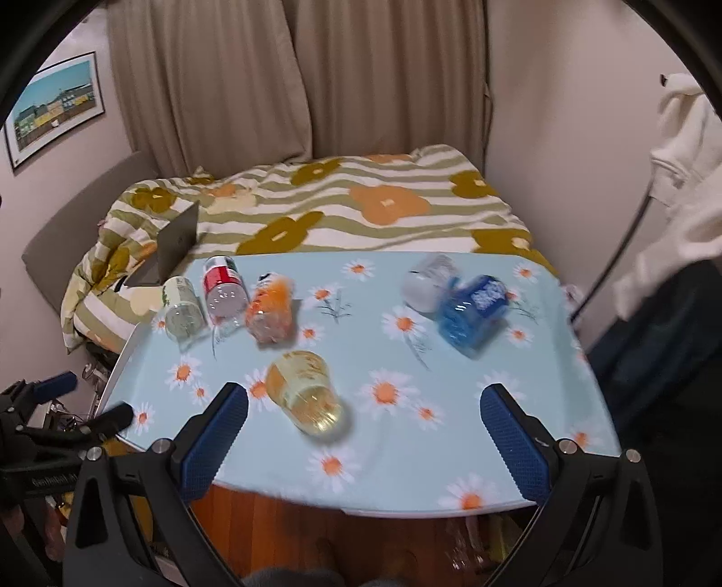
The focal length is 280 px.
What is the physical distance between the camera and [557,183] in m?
0.710

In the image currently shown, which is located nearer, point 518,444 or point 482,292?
point 518,444

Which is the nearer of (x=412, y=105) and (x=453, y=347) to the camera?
(x=453, y=347)

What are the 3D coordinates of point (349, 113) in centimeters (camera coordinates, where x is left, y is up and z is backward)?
(6.8, 106.4, -125.2)

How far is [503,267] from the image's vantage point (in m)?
0.433

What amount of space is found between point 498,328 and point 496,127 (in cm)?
127.7

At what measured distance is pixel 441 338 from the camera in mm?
348

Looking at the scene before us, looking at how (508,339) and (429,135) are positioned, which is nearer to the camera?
(508,339)

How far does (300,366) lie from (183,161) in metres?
1.869

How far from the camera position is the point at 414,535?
684mm

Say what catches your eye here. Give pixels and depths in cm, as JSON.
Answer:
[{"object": "blue cup", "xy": [469, 311], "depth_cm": 30.2}, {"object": "daisy-print table", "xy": [451, 452], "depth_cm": 25.0}, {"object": "pale grey cup", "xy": [427, 284], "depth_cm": 34.1}, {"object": "orange cup", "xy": [270, 312], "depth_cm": 32.8}, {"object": "green-printed cup", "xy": [182, 307], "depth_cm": 34.6}, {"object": "flower-striped bed", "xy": [343, 212], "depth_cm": 87.3}]

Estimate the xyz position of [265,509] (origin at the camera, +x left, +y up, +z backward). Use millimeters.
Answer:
(351, -733, -764)

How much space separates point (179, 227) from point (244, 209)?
0.315 metres

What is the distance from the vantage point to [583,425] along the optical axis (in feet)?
0.762

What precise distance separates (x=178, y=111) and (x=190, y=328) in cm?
164.9

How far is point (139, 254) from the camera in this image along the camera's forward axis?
89.0 centimetres

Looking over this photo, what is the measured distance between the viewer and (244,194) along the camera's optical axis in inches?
43.79

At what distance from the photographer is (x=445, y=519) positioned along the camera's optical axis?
712 millimetres
